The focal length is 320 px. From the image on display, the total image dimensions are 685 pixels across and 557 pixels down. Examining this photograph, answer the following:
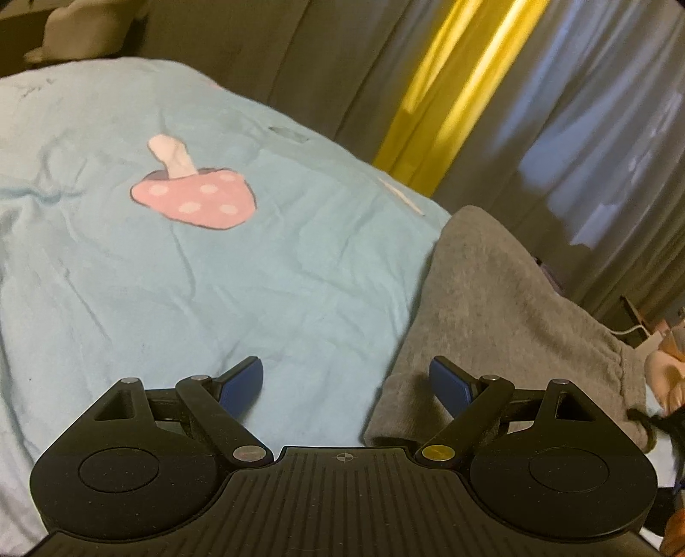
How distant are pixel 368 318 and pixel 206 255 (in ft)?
0.400

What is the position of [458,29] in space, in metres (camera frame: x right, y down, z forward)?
(0.382, -0.855, 0.767)

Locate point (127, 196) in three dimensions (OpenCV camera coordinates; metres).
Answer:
(-0.166, -0.069, 0.200)

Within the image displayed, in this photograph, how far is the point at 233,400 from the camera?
11.1 cm

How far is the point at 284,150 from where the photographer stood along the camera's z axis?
1.214 ft

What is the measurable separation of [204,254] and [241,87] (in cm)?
109.7

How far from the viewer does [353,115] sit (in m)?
1.026

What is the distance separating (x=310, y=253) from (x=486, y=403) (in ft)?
0.621

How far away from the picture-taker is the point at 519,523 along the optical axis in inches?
1.49

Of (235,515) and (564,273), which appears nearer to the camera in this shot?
(235,515)

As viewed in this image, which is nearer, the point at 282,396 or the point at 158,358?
the point at 158,358

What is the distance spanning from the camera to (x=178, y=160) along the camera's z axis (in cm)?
25.4

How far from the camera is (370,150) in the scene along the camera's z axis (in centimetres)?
110.3

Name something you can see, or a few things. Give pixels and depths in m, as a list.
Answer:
- blue bedsheet (213, 279): 0.188 m

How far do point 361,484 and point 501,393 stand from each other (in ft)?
0.195

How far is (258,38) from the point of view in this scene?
2.826ft

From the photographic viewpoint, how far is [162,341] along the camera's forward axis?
0.146 metres

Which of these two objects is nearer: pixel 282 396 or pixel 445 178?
pixel 282 396
